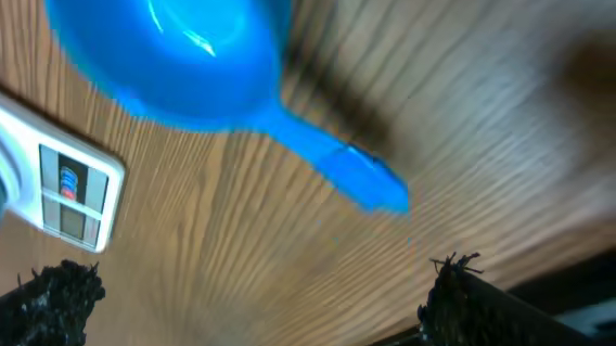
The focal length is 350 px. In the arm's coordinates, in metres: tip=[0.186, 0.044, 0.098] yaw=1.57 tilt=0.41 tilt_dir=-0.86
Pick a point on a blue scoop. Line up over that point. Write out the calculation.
Blue scoop: at (171, 26)
Spot straight below the gripper: (338, 87)
Offset right in the image ≈ -0.077 m
Offset up in the image ≈ 0.029 m
Image right, in the arm's axes = (cos(yaw), sin(yaw)) = (cos(1.57), sin(1.57)) = (0.001, 1.000)
Image up, in the arm's axes = (-sin(yaw), cos(yaw)) = (-1.000, 0.001)
Move = offset right · image right + offset up · image up = -0.077 · (0.001, 1.000) + 0.029 · (-1.000, 0.001) = (-0.029, -0.077) m
New position = tip + move = (0.186, 0.044) + (-0.029, -0.077) = (0.157, -0.033) m
Distance to move = √((-0.029)² + (-0.077)²) = 0.082 m
Lined up before moving (within 0.02 m)? 0.082 ≥ 0.02, so no
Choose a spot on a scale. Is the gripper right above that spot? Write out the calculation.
Scale: at (63, 178)
Spot straight below the gripper: (338, 87)
Offset right in the image ≈ -0.202 m
Offset up in the image ≈ -0.106 m
Image right, in the arm's axes = (cos(yaw), sin(yaw)) = (cos(1.57), sin(1.57)) = (0.001, 1.000)
Image up, in the arm's axes = (-sin(yaw), cos(yaw)) = (-1.000, 0.001)
Move = offset right · image right + offset up · image up = -0.202 · (0.001, 1.000) + (-0.106) · (-1.000, 0.001) = (0.106, -0.202) m
New position = tip + move = (0.186, 0.044) + (0.106, -0.202) = (0.292, -0.158) m
Distance to move = √(0.106² + (-0.202)²) = 0.228 m
Lined up (within 0.02 m)? 0.228 ≥ 0.02, so no
